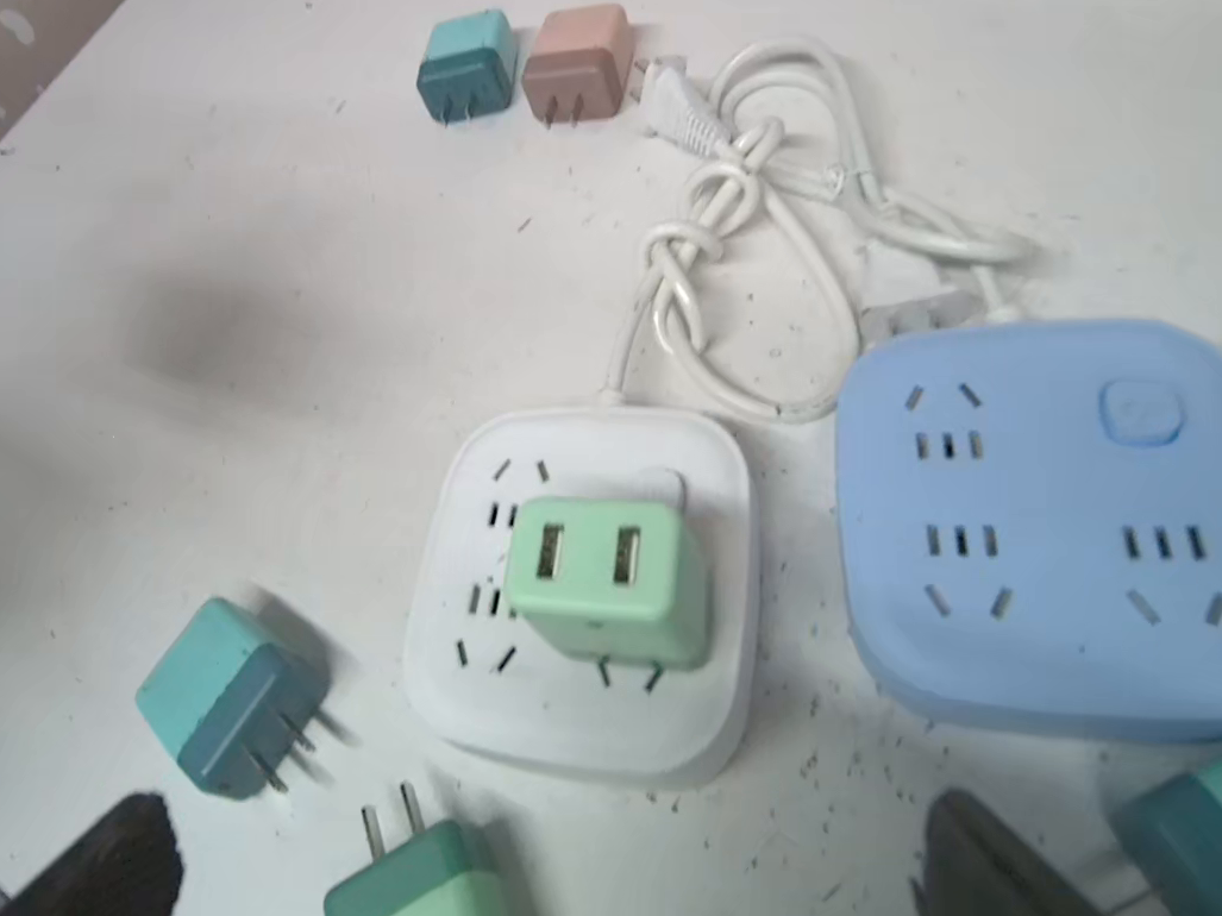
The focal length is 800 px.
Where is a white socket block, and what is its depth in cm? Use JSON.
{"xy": [701, 733], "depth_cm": 19.6}
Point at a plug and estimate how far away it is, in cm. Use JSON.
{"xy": [606, 584], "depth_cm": 17.4}
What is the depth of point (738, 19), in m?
0.37
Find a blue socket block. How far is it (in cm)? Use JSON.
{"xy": [1066, 537], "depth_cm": 19.2}
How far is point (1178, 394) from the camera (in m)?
0.20
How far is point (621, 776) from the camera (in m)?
0.20
